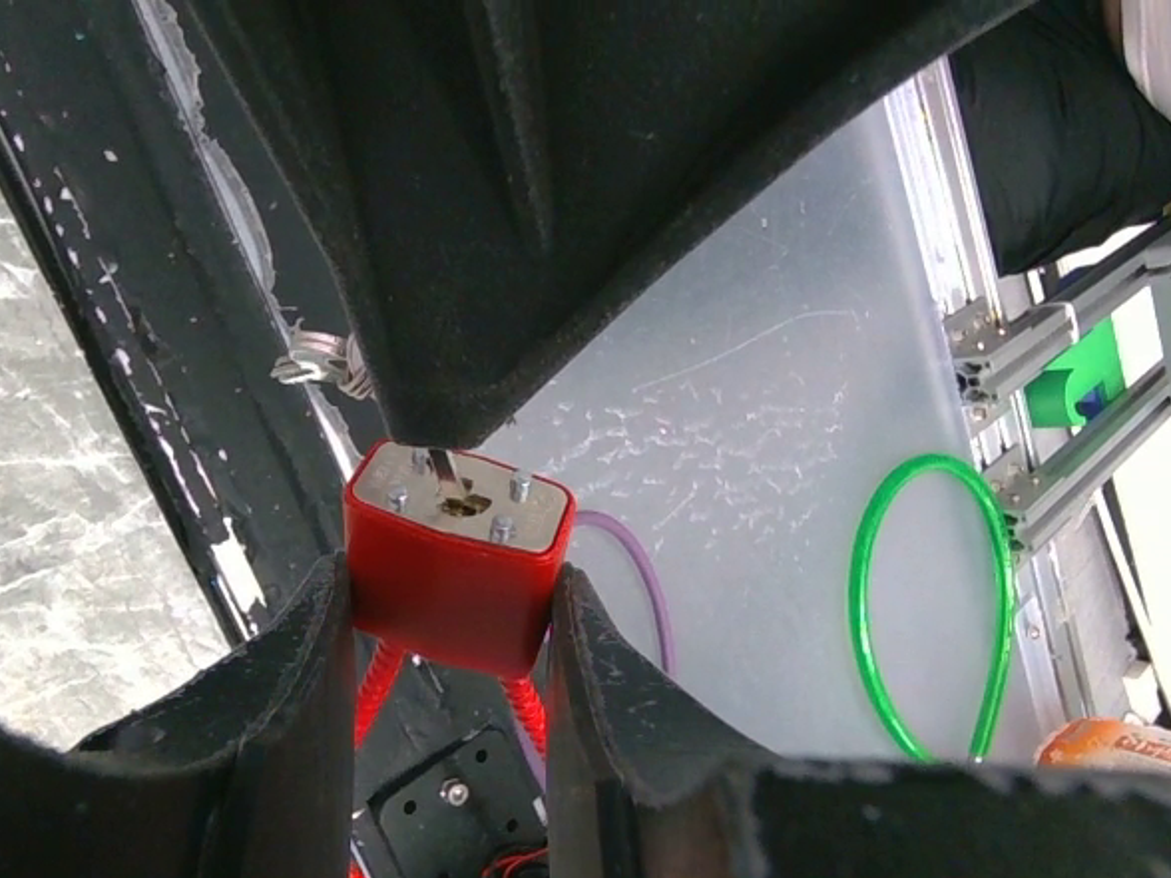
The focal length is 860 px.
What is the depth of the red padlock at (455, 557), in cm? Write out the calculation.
Actual span ~ 3.2 cm
Edge pixels: (346, 529), (554, 584)
Apparent span = sqrt((554 - 346)**2 + (584 - 529)**2) = 215 px
Distance = focal length * actual span / apparent span = 860 * 3.2 / 215 = 12.8 cm
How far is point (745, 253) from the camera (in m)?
0.491
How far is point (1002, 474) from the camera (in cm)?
63.9
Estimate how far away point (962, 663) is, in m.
0.611
